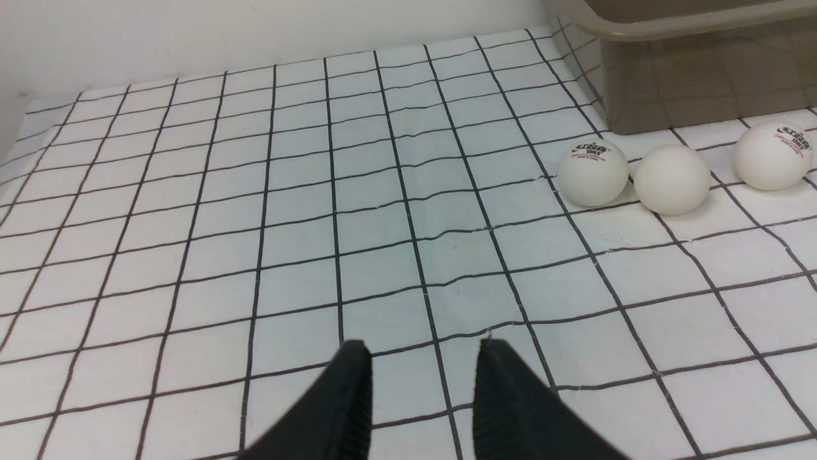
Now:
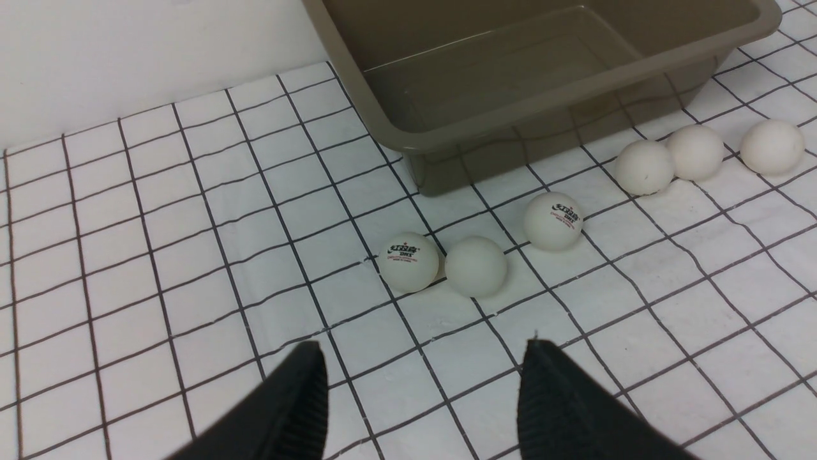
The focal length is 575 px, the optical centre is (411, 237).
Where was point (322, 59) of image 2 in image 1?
[520, 27]
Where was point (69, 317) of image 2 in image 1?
[249, 187]
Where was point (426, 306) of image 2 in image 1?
[604, 223]
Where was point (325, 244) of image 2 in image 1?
[498, 162]
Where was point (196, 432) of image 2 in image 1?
[343, 289]
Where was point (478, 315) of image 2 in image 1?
[668, 238]
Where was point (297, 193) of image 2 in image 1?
[477, 121]
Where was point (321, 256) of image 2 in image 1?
[493, 170]
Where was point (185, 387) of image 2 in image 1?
[339, 252]
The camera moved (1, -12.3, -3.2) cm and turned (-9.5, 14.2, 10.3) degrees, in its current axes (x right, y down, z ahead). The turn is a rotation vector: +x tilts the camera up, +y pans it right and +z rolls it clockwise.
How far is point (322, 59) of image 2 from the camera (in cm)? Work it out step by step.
Same point in image 1: (520, 27)
Lens distortion: small
Corrected for the turn = (520, 27) rotated by (9.5, -14.2, -10.3) degrees = (328, -91)
Disparity in y = -91 - 59 = -150 px
Pixels from centre = -91 - 237 = -328 px
Depth = (focal length × move down - pixels from centre × move ahead) / disparity = (575 × (-12.3) - (-328) × (-3.2)) / (-150) = (-7072.5 - 1049.6) / (-150) = -8122.1 / (-150) = 54.1 cm
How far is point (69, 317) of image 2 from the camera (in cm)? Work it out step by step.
Same point in image 1: (249, 187)
Lens distortion: small
Corrected for the turn = (249, 187) rotated by (9.5, -14.2, -10.3) degrees = (57, 126)
Disparity in y = 126 - 317 = -191 px
Pixels from centre = 126 - 237 = -111 px
Depth = (focal length × move down - pixels from centre × move ahead) / disparity = (575 × (-12.3) - (-111) × (-3.2)) / (-191) = (-7072.5 - 355.2) / (-191) = -7427.7 / (-191) = 38.9 cm
